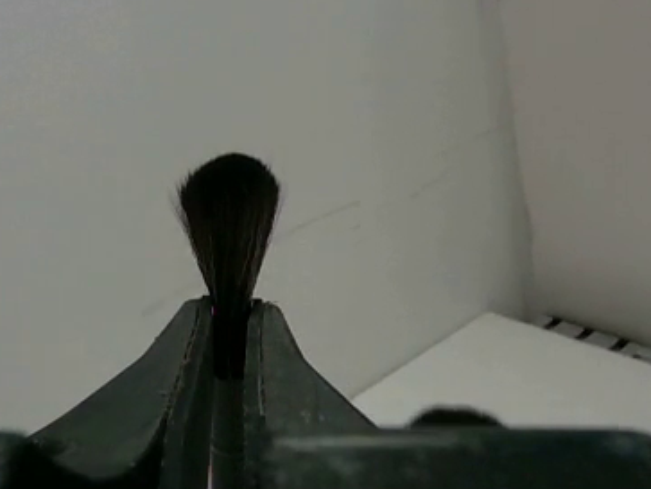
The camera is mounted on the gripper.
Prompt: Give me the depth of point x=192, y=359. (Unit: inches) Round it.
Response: 4 inches.

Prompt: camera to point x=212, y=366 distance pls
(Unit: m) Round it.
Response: 0.12 metres.

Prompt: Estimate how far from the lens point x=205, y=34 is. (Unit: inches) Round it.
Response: 16 inches.

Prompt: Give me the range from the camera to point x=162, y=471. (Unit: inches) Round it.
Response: 3 inches.

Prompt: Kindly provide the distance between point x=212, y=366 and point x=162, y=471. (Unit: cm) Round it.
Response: 5 centimetres.

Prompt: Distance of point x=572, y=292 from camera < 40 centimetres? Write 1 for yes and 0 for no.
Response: 0

